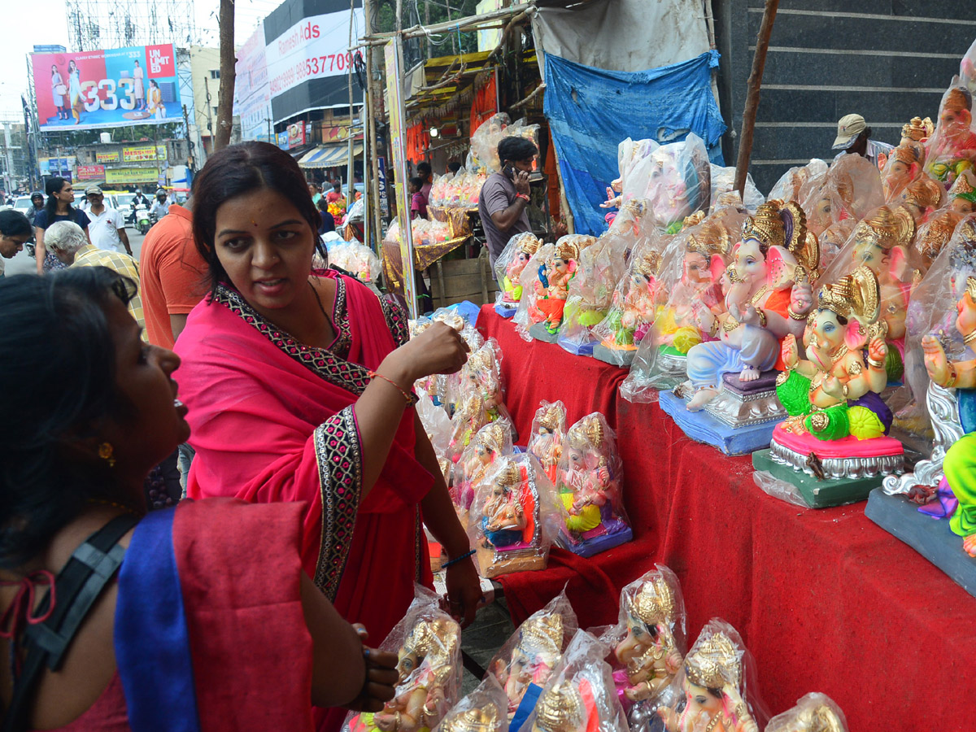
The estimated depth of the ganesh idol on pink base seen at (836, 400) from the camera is 166cm.
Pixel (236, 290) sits 154cm from the camera.
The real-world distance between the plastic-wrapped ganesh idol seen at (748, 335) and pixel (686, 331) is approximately 33cm.
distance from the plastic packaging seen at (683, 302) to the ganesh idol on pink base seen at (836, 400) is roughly 65cm
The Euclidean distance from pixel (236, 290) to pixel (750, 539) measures 102cm.
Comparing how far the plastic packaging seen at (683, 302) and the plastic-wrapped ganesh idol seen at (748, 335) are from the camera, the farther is the plastic packaging.
